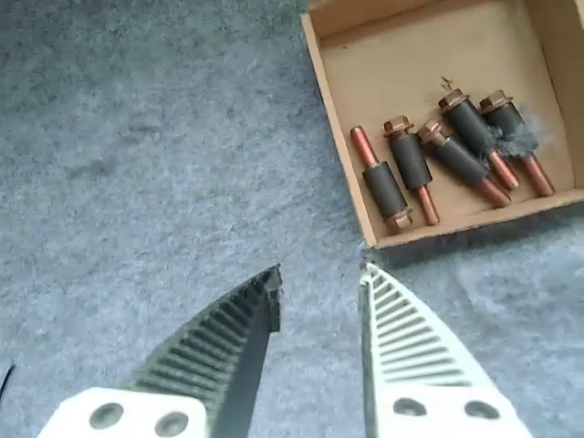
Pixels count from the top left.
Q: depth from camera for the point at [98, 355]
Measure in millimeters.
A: 297 mm
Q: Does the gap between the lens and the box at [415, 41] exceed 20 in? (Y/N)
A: N
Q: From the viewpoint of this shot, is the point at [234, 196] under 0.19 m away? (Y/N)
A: N
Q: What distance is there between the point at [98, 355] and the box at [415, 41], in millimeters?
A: 312 mm
